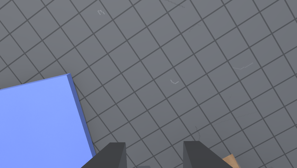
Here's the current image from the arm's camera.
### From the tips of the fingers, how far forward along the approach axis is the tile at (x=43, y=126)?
0.7 in

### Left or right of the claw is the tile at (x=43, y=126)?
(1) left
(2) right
(1) left

